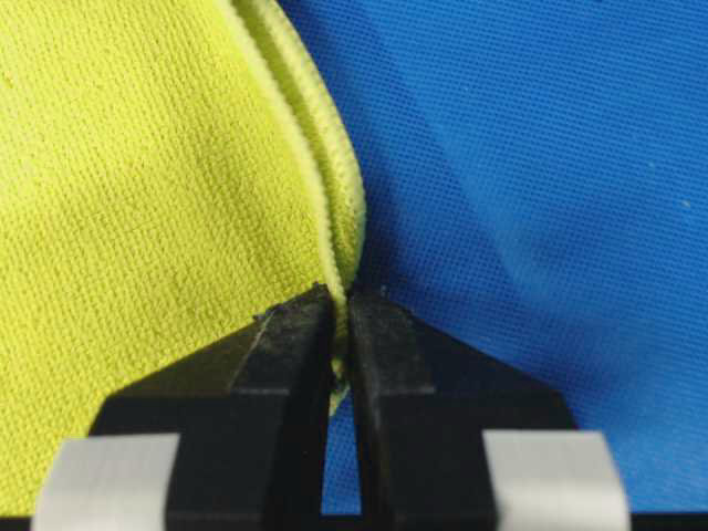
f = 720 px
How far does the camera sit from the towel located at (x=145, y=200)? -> 165 mm
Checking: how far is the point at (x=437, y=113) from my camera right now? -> 160 mm
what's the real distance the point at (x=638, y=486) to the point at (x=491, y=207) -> 68 mm
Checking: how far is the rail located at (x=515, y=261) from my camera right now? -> Not in view
